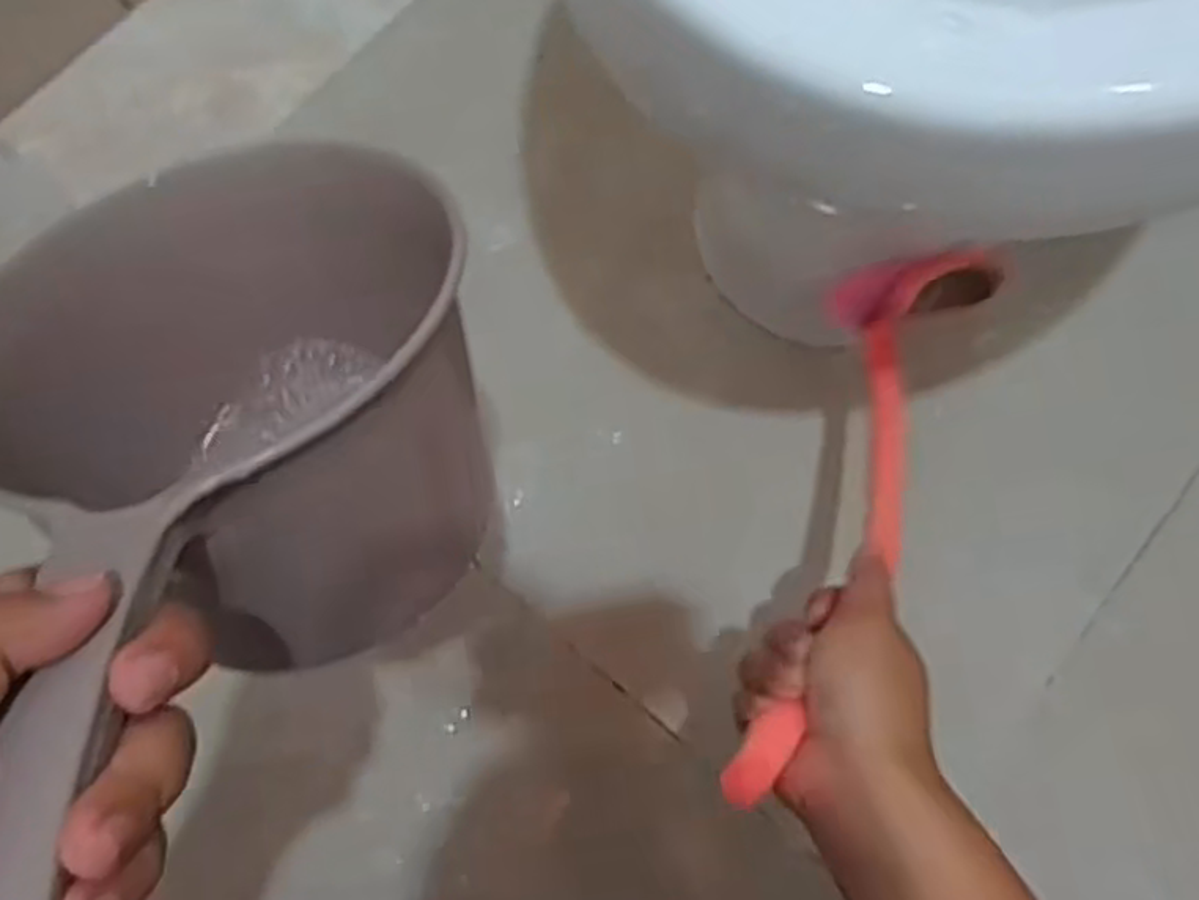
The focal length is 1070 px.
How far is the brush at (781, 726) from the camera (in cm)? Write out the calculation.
Opposite edges: (922, 258), (739, 808)
Real span across the line of sight: about 26.2 cm
Span in the image = sqrt((922 - 739)^2 + (808 - 258)^2) = 580 px
Depth = focal length * real span / span in the image = 1070 * 26.2 / 580 = 48.3 cm
